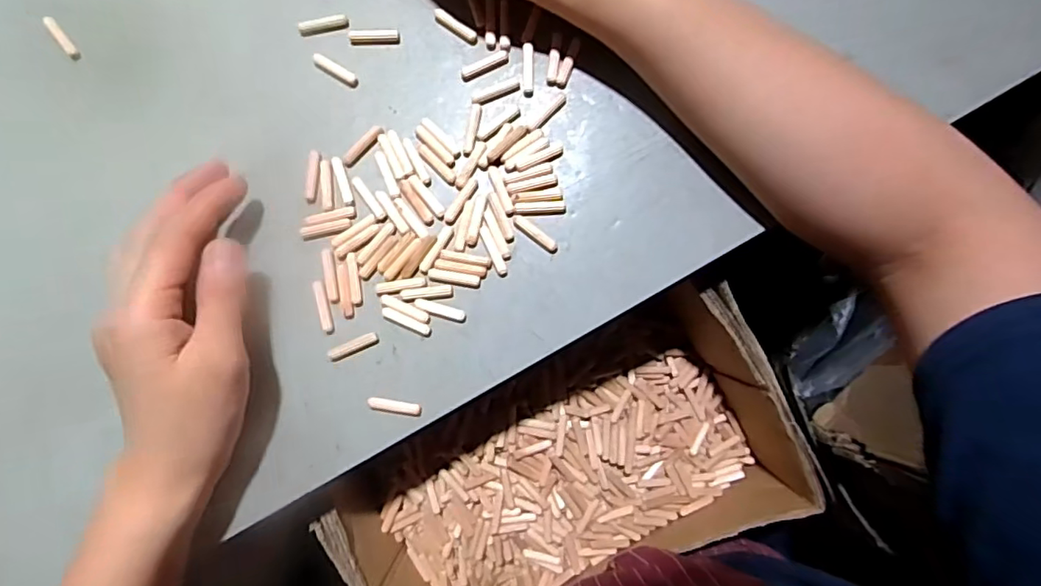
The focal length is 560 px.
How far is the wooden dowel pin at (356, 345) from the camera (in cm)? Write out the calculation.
Opposite edges: (328, 357), (377, 335)
Physical span ≈ 3.1 cm
Span in pixels = √((377 − 328)² + (357 − 335)²) = 54 px
Distance = focal length × physical span / span in pixels = 560 × 3.1 / 54 = 32.1 cm
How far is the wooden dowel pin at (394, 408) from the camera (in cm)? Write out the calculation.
Opposite edges: (367, 402), (421, 411)
Physical span ≈ 3.2 cm
Span in pixels = √((421 − 367)² + (411 − 402)²) = 55 px
Distance = focal length × physical span / span in pixels = 560 × 3.2 / 55 = 32.6 cm
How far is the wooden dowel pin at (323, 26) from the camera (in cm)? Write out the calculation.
Opposite edges: (297, 30), (348, 20)
Physical span ≈ 3.1 cm
Span in pixels = √((348 − 297)² + (30 − 20)²) = 52 px
Distance = focal length × physical span / span in pixels = 560 × 3.1 / 52 = 33.4 cm
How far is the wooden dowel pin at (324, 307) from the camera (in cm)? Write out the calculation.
Opposite edges: (317, 280), (329, 334)
Physical span ≈ 3.2 cm
Span in pixels = √((329 − 317)² + (334 − 280)²) = 55 px
Distance = focal length × physical span / span in pixels = 560 × 3.2 / 55 = 32.6 cm
